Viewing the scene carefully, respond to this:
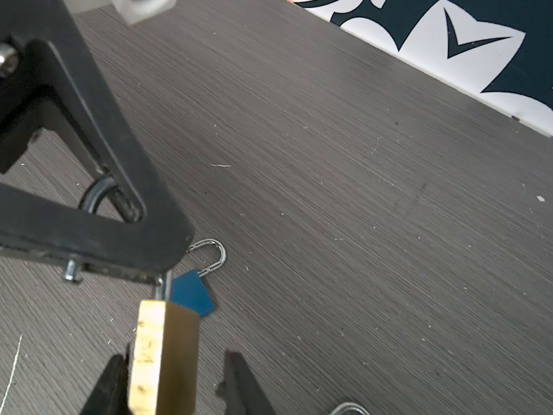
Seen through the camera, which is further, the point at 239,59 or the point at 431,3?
the point at 431,3

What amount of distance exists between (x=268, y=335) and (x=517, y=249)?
278 millimetres

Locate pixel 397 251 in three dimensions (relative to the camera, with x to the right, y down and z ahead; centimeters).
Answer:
(11.1, 3.9, 38.2)

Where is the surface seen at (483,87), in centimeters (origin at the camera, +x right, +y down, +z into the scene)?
(28.1, -16.5, 57.4)

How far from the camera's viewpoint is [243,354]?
28.9cm

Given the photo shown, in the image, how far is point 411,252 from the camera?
387 millimetres

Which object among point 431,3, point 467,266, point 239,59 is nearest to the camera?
point 467,266

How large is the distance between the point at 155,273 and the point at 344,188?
1.104 feet

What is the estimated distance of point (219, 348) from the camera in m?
0.283

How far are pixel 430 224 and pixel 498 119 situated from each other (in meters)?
0.211

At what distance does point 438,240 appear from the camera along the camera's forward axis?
404mm

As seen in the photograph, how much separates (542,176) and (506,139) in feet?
0.177

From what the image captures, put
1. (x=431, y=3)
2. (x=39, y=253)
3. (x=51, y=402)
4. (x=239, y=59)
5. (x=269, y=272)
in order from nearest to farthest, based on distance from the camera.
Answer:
(x=39, y=253), (x=51, y=402), (x=269, y=272), (x=239, y=59), (x=431, y=3)

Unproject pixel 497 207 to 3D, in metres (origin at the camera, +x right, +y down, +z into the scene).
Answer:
(0.227, -0.003, 0.449)

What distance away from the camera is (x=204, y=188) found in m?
0.351

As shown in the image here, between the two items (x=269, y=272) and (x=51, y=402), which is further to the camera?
(x=269, y=272)

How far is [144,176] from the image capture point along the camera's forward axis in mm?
83

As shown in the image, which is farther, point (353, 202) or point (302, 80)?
point (302, 80)

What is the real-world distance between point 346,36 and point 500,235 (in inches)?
12.70

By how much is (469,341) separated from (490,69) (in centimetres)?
37.3

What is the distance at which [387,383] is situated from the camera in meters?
0.317

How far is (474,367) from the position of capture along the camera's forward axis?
1.140ft

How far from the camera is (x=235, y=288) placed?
0.312m
